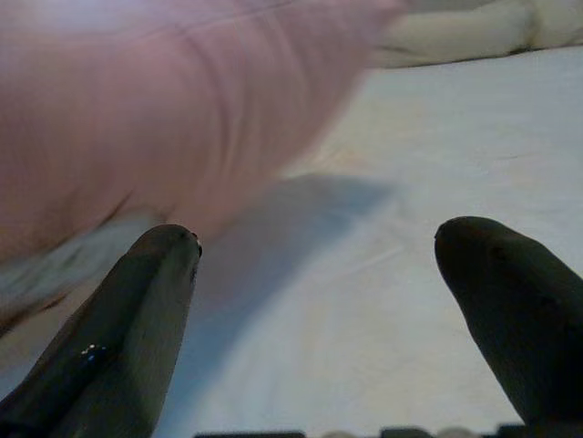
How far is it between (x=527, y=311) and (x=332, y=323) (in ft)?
0.795

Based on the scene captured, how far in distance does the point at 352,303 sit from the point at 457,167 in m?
0.311

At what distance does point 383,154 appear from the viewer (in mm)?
589

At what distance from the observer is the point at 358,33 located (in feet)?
0.939

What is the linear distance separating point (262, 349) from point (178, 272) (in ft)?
0.712

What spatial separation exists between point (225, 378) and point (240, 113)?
0.610 feet

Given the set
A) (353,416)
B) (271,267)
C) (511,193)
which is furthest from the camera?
(511,193)

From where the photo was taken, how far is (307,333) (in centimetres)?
29.5

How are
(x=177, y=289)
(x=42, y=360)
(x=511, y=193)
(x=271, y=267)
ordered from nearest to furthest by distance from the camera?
(x=42, y=360)
(x=177, y=289)
(x=271, y=267)
(x=511, y=193)

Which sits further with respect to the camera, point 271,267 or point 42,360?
point 271,267

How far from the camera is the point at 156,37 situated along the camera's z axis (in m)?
0.193

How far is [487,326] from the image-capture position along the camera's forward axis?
8.3 centimetres

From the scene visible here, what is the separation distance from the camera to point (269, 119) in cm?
26.9

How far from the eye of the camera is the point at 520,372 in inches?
2.88

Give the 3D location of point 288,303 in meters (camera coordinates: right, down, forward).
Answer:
(-0.002, 0.076, 0.326)

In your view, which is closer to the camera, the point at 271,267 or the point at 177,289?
the point at 177,289

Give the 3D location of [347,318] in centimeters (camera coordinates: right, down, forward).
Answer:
(4.7, 8.3, 30.4)

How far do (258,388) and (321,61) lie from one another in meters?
0.240

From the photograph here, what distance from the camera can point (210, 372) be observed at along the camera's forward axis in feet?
0.885

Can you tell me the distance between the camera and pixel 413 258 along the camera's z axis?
36.1cm

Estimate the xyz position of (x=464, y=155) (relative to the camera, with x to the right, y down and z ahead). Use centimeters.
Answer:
(26.2, -9.3, 55.7)

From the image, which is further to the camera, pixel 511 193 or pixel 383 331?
pixel 511 193

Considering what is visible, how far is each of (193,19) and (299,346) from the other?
0.233 m
